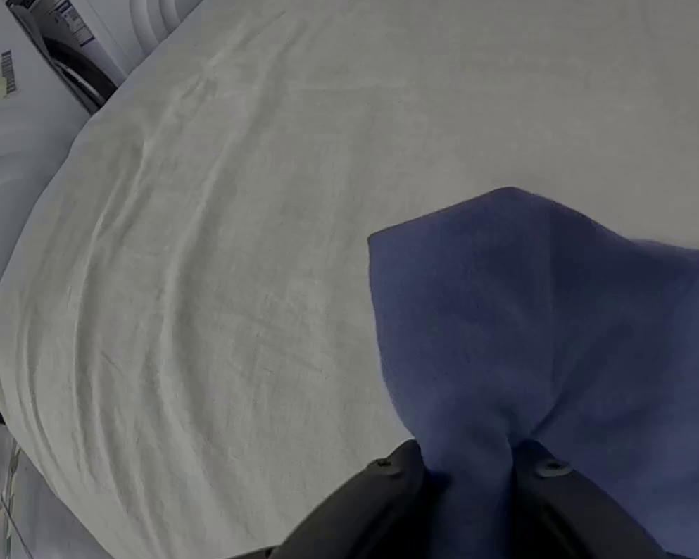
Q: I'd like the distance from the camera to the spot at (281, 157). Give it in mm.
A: 312 mm
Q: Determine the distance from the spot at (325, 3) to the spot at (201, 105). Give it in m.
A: 0.205 m
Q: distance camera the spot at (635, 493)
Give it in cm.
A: 12.9 cm
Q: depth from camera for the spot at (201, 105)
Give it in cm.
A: 40.7 cm
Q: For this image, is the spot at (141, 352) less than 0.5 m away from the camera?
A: Yes
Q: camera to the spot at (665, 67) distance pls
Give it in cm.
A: 22.1 cm
